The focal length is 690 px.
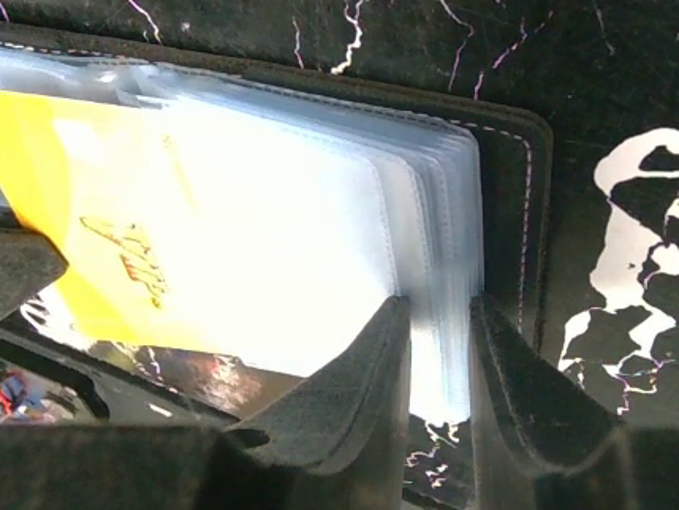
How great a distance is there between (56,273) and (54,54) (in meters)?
0.06

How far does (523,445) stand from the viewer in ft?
0.22

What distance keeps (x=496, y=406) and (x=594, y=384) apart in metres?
0.09

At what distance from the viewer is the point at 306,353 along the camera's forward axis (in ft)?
0.61

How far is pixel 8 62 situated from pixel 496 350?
120 millimetres

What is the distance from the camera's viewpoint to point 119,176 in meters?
0.16

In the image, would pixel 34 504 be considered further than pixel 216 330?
No

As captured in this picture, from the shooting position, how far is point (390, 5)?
107 mm

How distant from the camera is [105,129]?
0.480 feet

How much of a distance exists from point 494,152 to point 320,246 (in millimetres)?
45

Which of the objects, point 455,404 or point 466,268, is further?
point 455,404

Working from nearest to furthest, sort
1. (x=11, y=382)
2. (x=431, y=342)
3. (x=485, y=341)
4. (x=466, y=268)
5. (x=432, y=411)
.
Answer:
(x=485, y=341) → (x=466, y=268) → (x=431, y=342) → (x=432, y=411) → (x=11, y=382)

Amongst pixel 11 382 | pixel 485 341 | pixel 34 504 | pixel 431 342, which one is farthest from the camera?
pixel 11 382

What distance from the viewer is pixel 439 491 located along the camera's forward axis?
271 mm

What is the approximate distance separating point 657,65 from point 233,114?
0.245 feet

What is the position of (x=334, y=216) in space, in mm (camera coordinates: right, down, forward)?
(0, -8, 137)

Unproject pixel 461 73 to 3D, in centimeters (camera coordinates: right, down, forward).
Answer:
(2.0, -3.0, 11.1)

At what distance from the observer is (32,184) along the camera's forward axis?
0.17 metres

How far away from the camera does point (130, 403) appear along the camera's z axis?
1.183 ft

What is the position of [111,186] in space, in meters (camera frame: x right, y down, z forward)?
(-0.049, -0.015, 0.160)

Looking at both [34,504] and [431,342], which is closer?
[34,504]

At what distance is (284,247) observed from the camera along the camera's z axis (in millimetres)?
152

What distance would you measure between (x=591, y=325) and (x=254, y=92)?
0.09m
